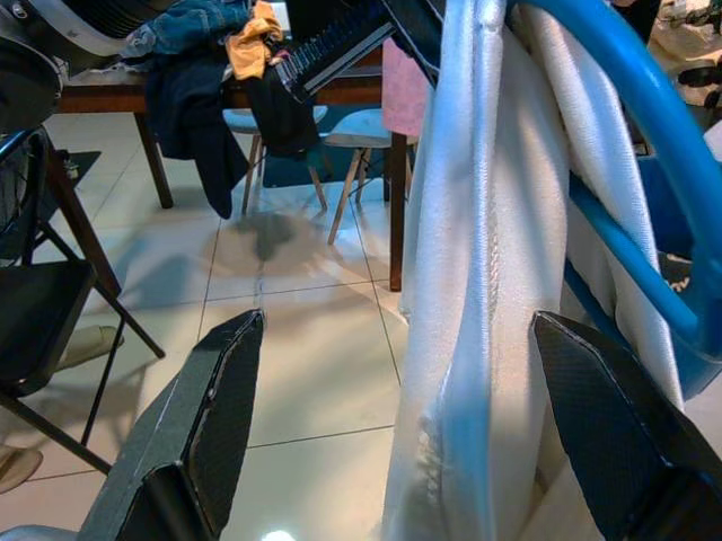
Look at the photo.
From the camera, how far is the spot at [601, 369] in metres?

It's roughly 0.083 meters from the lens.

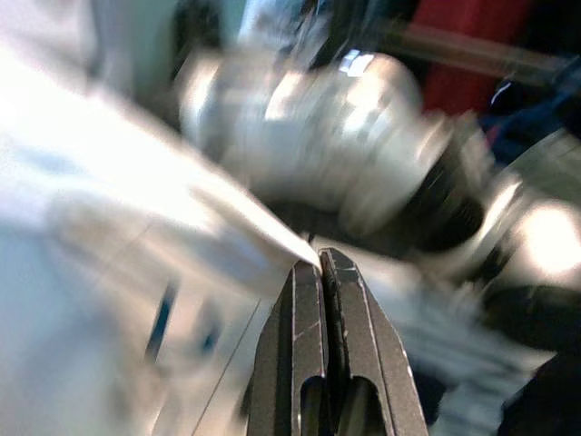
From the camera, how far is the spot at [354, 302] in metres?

It's roughly 0.077 meters from the lens.

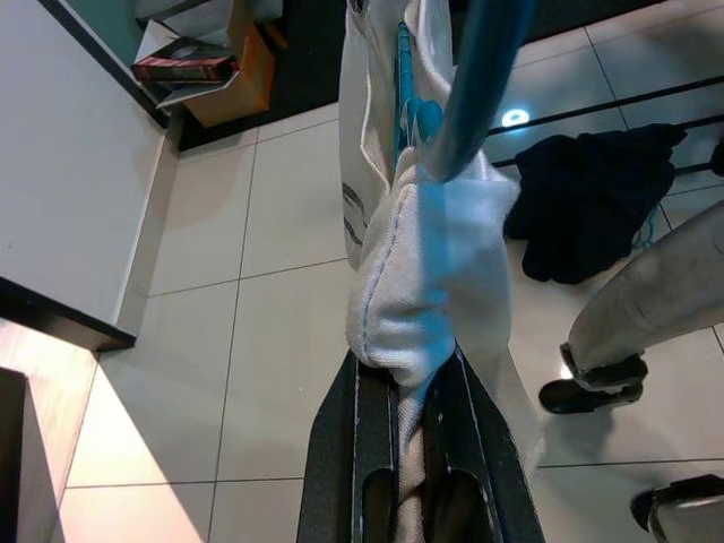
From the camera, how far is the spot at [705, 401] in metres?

It's roughly 0.808 meters from the lens.

